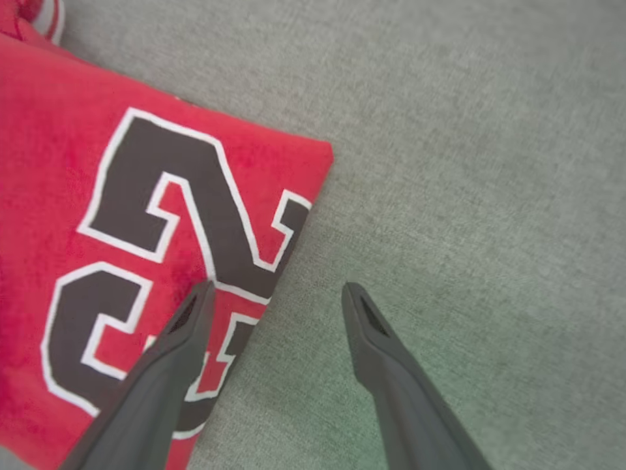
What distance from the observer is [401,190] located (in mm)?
130

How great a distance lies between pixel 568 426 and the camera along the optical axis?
12.2 cm

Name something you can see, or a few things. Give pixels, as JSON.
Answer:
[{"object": "garment", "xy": [20, 196]}]

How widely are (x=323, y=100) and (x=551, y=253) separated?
0.345 feet

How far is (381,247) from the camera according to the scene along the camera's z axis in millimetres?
128

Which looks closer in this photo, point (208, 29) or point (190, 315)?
point (190, 315)

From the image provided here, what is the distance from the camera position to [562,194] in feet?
0.429

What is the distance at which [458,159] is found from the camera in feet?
0.434

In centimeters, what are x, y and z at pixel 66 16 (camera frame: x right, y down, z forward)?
(-12.6, -11.3, 14.7)

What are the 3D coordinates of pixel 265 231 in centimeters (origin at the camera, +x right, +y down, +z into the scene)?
(-1.6, -0.1, 10.6)

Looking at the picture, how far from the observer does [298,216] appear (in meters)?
0.113

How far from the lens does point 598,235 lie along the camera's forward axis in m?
0.129

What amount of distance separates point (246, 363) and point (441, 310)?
3.04 inches

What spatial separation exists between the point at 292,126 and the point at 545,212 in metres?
0.102

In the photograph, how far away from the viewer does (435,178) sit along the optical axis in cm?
13.1

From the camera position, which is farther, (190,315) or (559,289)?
(559,289)
